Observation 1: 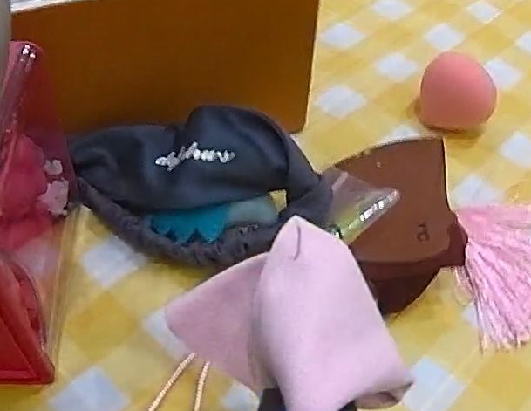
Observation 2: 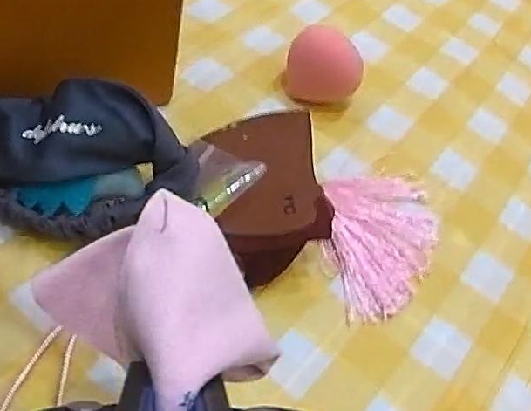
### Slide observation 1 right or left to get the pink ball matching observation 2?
Left

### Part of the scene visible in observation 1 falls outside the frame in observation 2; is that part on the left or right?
Left

